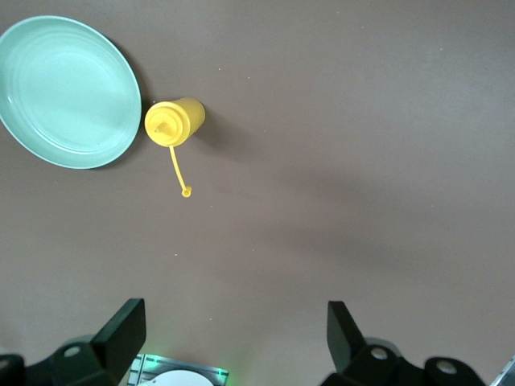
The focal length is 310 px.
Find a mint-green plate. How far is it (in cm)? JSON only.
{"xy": [70, 98], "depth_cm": 44.0}
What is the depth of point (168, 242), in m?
0.532
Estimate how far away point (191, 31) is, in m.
0.421
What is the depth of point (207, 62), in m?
0.435
